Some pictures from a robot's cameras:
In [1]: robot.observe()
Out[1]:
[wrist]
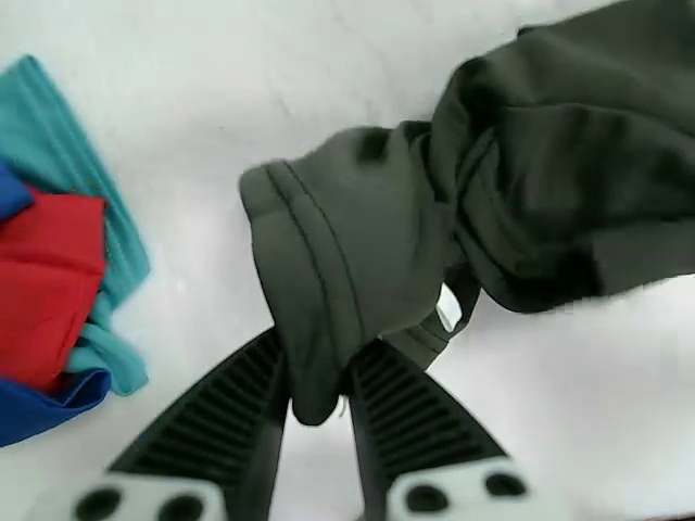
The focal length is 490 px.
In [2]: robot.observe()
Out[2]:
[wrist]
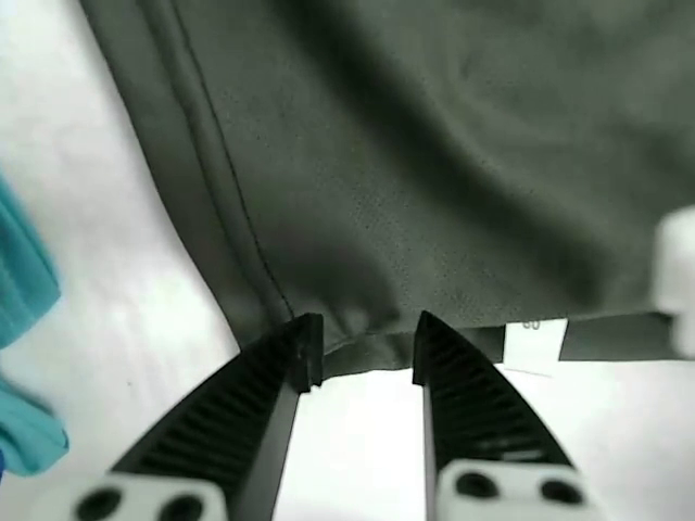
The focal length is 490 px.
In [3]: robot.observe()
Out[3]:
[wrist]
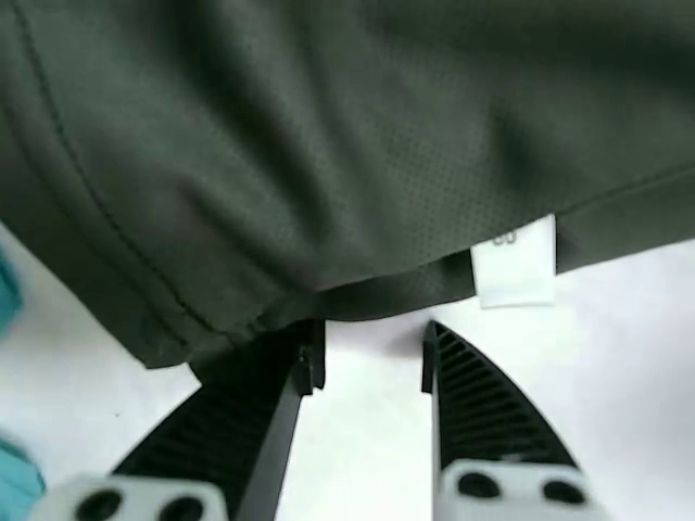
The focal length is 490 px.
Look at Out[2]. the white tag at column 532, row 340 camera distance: 0.16 m
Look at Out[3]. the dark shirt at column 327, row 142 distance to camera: 0.10 m
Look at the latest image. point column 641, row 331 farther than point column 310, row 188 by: 0.02 m
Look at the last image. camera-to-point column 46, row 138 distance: 0.09 m
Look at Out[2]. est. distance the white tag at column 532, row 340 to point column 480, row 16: 0.10 m
